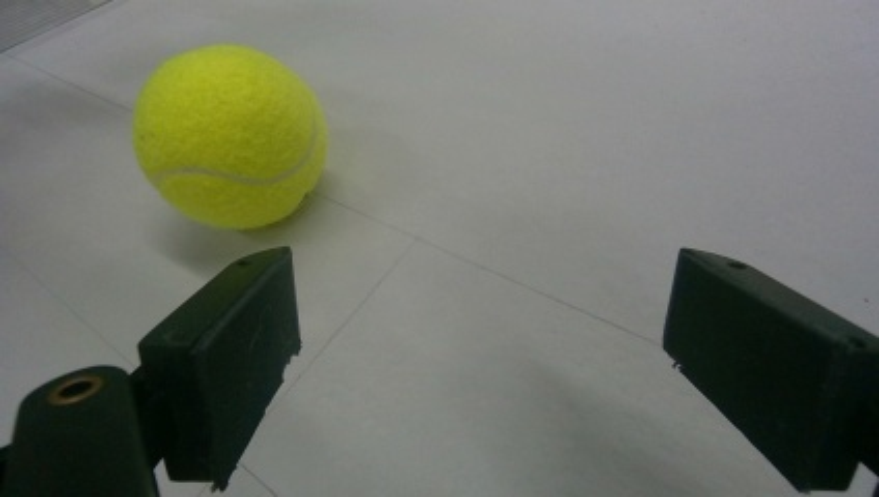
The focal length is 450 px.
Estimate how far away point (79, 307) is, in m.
0.172
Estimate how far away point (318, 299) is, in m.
0.161
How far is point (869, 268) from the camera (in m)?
0.142
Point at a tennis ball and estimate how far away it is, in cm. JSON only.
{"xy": [231, 125], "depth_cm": 14.3}
